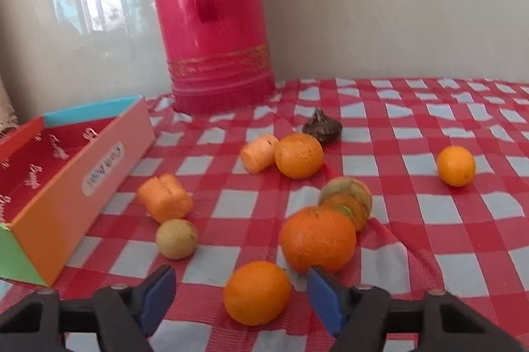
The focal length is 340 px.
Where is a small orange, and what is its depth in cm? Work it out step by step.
Location: (256, 292)
Edges: (239, 322), (274, 264)
Span in the image = √((274 - 239)² + (322 - 264)²) = 68 px
Physical span ≈ 3.4 cm
Depth = focal length · physical span / span in the image = 340 · 3.4 / 68 = 17.0 cm
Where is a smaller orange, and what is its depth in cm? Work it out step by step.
Location: (299, 153)
Edges: (275, 156), (323, 156)
Span in the image = 323 - 275 = 48 px
Physical span ≈ 3.8 cm
Depth = focal length · physical span / span in the image = 340 · 3.8 / 48 = 26.9 cm
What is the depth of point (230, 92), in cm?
41.3
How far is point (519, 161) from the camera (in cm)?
23.9
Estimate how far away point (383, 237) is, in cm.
19.6
